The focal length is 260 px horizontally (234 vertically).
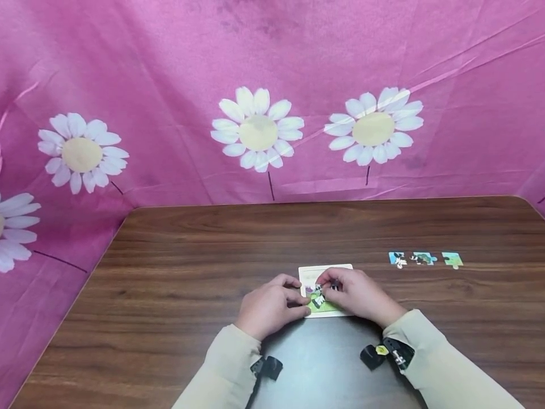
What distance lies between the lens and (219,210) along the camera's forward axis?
69.6cm

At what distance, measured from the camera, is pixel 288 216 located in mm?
660

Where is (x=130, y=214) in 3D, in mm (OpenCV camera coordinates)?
(-379, 30, 705)

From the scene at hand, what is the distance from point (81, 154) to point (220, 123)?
301mm

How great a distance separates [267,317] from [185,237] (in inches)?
12.85

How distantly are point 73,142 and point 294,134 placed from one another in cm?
43.6

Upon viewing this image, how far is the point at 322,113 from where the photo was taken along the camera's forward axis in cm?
50.3

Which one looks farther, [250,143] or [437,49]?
[250,143]

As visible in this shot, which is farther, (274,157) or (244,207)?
(244,207)

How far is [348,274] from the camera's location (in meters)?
0.440

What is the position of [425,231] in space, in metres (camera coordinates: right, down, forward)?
(0.340, 0.066, 0.576)

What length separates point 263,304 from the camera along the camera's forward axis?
41.0cm

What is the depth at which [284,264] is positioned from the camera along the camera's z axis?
0.557 meters

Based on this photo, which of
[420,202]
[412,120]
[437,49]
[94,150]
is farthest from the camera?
[420,202]

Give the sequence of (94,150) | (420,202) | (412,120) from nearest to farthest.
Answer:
(412,120) → (94,150) → (420,202)

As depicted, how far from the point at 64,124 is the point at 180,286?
0.408m

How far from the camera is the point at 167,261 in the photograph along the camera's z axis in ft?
1.930

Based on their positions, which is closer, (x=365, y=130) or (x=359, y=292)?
(x=359, y=292)

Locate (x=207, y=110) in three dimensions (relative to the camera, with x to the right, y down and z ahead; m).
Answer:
(-0.116, -0.186, 0.470)

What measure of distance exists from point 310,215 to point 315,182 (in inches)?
3.77

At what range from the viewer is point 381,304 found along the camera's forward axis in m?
0.406

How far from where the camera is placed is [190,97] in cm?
45.2

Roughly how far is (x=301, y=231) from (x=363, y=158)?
0.759ft
